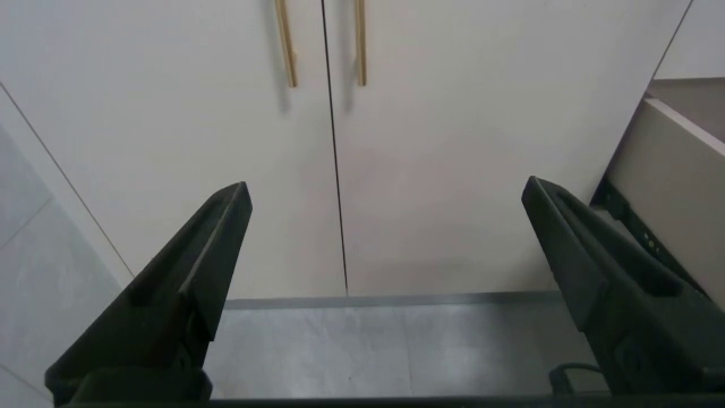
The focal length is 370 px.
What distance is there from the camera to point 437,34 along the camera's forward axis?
0.39 meters

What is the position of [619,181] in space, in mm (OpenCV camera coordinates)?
(380, -41, 539)

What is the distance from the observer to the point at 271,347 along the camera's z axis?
2.391 ft

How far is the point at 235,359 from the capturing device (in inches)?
28.18

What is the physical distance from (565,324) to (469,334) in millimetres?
203

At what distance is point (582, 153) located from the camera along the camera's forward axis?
0.50 m

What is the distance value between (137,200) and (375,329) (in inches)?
19.05

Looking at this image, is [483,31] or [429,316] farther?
[429,316]

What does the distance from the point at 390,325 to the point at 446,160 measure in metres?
0.40

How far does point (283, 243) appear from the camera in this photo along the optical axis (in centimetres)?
58.3

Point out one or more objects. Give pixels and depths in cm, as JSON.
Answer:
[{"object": "cabinet doors", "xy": [454, 147], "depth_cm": 48.2}]

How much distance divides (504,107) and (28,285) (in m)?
0.66

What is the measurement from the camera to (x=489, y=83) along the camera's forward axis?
16.79 inches

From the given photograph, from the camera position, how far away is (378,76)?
41.6 cm

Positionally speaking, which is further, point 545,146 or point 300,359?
point 300,359

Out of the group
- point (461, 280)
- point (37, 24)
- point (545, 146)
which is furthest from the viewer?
point (461, 280)

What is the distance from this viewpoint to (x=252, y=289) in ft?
2.15

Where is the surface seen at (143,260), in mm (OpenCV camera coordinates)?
(-357, 82, 601)
